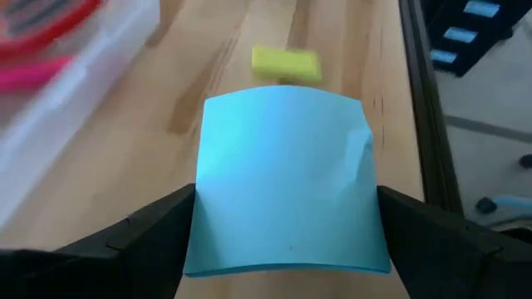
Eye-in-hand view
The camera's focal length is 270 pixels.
| the light-blue notepad est. width | 6.5 cm |
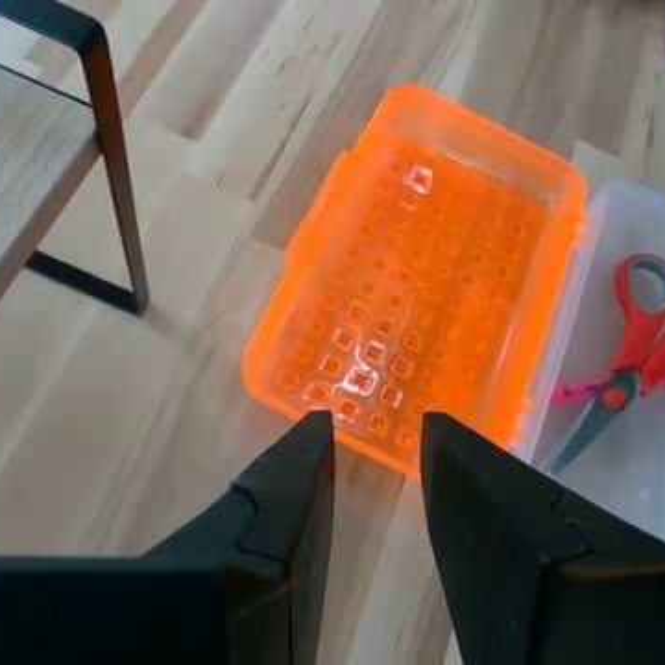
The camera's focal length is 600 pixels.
| the orange lid est. width | 14.6 cm |
